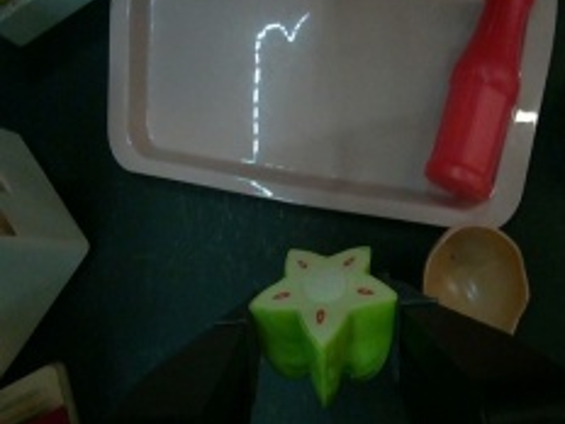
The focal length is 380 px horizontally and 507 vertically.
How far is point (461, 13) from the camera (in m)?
0.182
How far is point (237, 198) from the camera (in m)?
0.204
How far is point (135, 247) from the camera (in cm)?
21.5
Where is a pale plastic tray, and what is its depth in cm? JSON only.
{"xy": [310, 67], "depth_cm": 19.5}
